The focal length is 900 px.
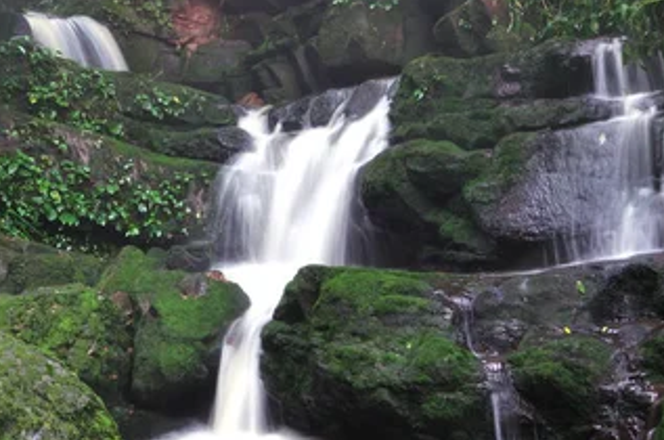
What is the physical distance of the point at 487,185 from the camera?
9282 mm

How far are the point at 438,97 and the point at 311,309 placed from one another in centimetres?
418

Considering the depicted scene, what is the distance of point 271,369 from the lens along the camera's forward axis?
8.11 meters

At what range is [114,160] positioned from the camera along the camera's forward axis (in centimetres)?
1142

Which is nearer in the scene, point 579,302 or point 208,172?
point 579,302

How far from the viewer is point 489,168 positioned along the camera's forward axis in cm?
944

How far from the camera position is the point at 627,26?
9.26m

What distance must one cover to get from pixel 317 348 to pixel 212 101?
6.95 m

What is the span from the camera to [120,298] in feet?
28.9

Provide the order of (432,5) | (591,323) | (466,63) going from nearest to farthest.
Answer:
(591,323) → (466,63) → (432,5)

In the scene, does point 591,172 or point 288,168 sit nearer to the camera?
point 591,172

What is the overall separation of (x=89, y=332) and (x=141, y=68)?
8964 millimetres

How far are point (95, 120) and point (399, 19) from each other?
5143mm

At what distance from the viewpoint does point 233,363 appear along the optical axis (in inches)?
336

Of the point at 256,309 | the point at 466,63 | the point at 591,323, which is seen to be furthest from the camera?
the point at 466,63

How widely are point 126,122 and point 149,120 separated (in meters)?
0.45

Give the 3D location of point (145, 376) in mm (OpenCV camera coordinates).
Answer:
(-1710, 1425, 8257)

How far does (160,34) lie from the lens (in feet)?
55.0

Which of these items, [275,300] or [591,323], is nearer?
[591,323]

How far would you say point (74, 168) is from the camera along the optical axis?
11087 mm

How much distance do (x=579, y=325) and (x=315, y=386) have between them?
225 centimetres

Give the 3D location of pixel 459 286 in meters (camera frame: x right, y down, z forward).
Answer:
(1.13, 0.58, 8.08)

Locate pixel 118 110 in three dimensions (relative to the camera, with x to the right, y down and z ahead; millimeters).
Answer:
(-3096, -1593, 12842)
